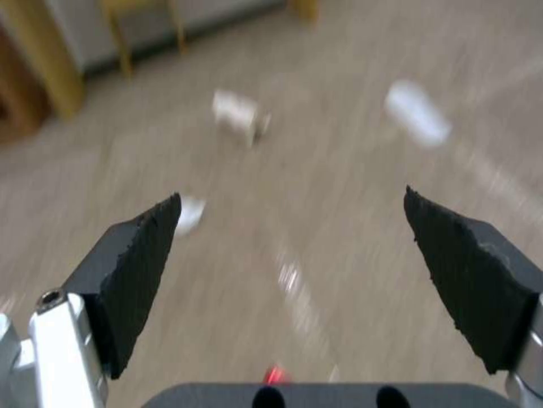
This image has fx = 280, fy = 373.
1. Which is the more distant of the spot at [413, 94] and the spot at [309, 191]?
the spot at [413, 94]
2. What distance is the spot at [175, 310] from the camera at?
63.5 centimetres
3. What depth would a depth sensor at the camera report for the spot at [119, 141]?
117.2 centimetres
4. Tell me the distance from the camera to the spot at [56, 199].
100.4 centimetres
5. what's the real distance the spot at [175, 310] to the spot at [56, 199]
70.6 centimetres
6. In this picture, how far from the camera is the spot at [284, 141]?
94.2 centimetres
